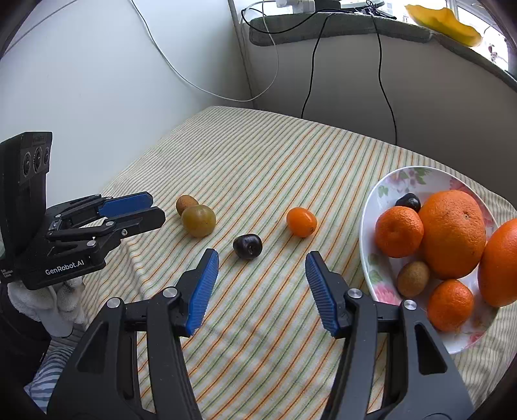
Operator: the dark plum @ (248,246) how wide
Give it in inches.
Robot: 0.9 inches
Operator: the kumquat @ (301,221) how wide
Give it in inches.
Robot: 1.0 inches
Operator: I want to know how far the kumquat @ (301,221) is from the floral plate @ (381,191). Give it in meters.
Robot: 0.077 meters
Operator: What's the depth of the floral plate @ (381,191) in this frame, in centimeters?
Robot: 15.0 centimeters
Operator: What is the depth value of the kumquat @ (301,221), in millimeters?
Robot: 163 millimeters
